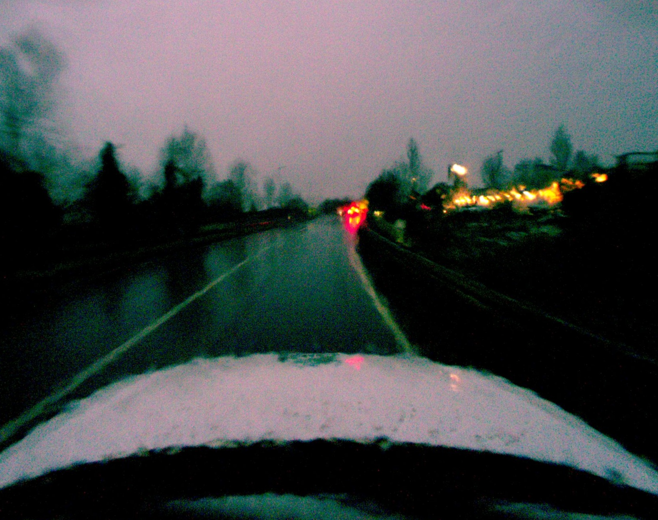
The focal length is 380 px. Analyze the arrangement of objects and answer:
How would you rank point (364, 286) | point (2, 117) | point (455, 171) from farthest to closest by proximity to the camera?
point (455, 171)
point (2, 117)
point (364, 286)

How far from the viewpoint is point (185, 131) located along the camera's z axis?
83.8ft

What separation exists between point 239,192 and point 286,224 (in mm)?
12735

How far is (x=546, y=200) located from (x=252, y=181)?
33.2 m

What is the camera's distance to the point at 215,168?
26464 millimetres

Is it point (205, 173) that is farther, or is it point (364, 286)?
point (205, 173)

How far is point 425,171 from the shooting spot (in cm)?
2428

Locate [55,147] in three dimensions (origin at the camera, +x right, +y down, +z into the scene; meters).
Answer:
(-9.28, -3.70, 11.80)

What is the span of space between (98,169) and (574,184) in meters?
57.4

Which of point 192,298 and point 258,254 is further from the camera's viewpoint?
point 258,254

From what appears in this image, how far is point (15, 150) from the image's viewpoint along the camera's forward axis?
11994 mm

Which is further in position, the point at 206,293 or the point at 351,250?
the point at 351,250

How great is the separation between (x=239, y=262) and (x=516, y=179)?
4485cm

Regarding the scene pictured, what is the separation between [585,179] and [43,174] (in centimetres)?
3878

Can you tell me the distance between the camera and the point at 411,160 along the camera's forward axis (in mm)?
24331

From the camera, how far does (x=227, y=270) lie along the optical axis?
32.2 ft

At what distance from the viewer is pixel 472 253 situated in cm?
1576

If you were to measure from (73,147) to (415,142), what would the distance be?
19170 millimetres

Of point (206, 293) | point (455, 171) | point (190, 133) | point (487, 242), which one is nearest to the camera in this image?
point (206, 293)

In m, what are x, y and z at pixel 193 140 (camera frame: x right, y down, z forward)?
(-9.39, -8.06, 24.78)

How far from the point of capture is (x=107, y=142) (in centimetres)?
5176

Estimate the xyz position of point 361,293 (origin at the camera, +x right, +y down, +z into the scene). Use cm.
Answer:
(57, 60, 727)

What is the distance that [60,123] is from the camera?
37.3ft
